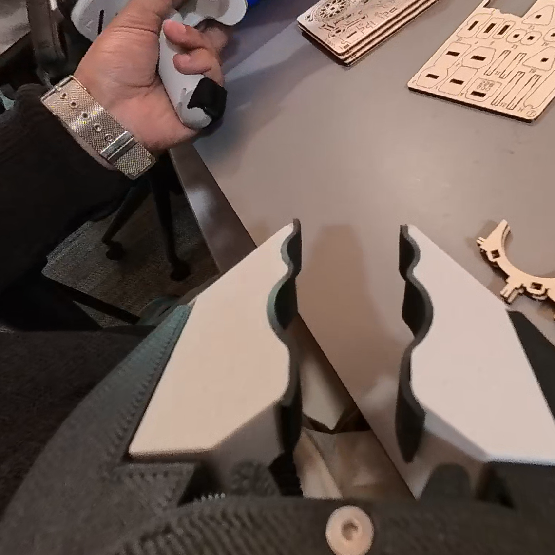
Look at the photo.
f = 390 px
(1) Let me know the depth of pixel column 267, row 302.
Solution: about 96mm
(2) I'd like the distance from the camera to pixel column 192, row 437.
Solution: about 70mm
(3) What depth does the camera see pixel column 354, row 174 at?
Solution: about 233mm
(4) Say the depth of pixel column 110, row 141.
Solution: about 286mm
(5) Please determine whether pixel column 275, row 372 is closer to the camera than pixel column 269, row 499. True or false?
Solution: false
